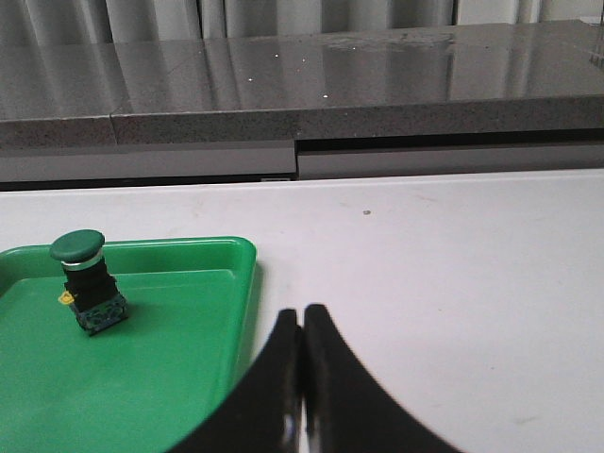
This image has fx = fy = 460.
> The green tray @ 190,378 — depth in centimeters?
33 centimetres
> The surface at 24,35 — depth in centimeters?
120 centimetres
> The surface at 498,138 — depth in centimeters?
59 centimetres
> The green button @ 86,281 — depth in centimeters?
35 centimetres
> The surface at 484,107 — depth in centimeters?
54 centimetres
> The surface at 307,310 — depth in centimeters?
11 centimetres
